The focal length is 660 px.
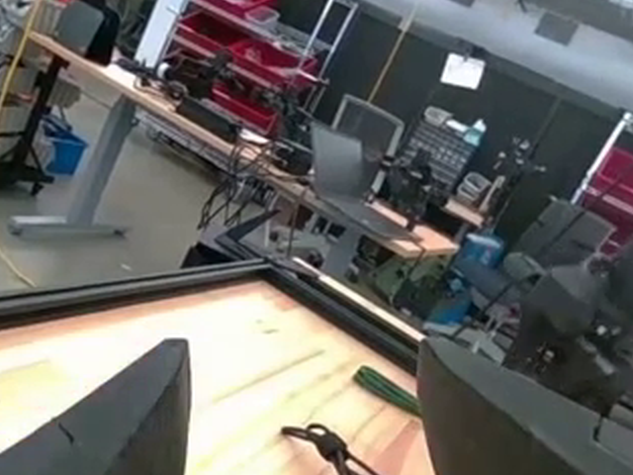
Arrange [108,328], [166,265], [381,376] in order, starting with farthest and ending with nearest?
1. [166,265]
2. [381,376]
3. [108,328]

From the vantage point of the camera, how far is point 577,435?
73 mm

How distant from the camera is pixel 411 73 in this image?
5025mm

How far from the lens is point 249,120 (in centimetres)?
283.1

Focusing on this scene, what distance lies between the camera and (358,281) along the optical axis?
8.738 feet

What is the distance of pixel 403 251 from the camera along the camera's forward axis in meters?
2.086

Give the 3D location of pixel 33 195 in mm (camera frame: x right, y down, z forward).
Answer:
(-1474, -221, 3280)

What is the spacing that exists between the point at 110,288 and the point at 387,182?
2284 mm

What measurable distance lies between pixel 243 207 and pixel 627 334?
6.334ft

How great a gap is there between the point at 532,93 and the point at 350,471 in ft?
15.579

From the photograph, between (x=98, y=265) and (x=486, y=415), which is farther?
(x=98, y=265)

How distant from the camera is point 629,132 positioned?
182.08 inches

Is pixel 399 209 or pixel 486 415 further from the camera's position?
pixel 399 209

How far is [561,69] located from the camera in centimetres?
492.4

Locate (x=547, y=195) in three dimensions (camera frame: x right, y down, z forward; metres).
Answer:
(1.495, -0.273, 4.479)

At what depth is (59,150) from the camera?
3.455 metres

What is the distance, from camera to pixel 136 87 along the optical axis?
101.61 inches

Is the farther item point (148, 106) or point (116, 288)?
point (148, 106)

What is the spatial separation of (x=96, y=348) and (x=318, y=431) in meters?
0.189

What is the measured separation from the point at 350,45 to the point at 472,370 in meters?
5.278

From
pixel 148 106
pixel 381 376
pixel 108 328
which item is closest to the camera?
pixel 108 328

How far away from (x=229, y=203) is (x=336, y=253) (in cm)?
46.0

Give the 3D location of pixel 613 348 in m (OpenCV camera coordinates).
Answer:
(0.244, 0.093, 0.564)
